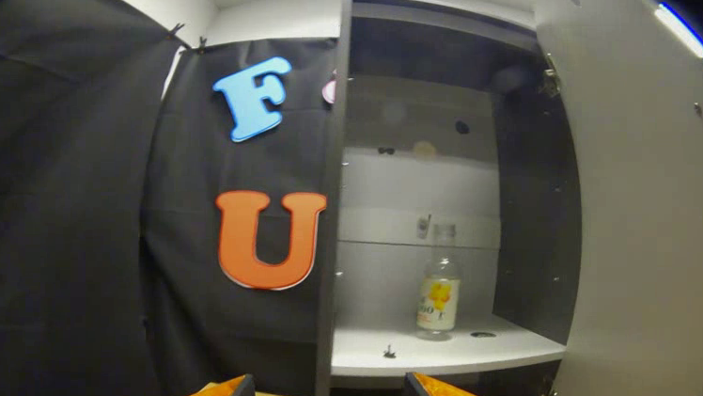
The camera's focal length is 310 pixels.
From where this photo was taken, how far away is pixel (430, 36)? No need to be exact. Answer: I'd say 45 centimeters.
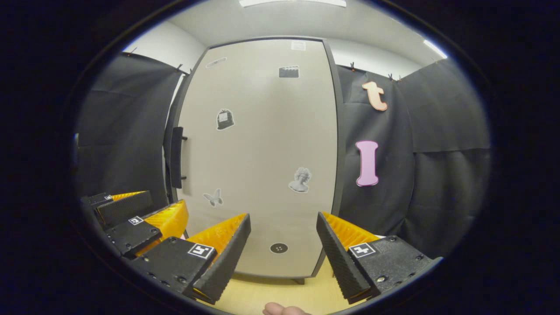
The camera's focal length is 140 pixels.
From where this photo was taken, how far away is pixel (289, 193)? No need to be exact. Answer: I'd say 24 centimeters.
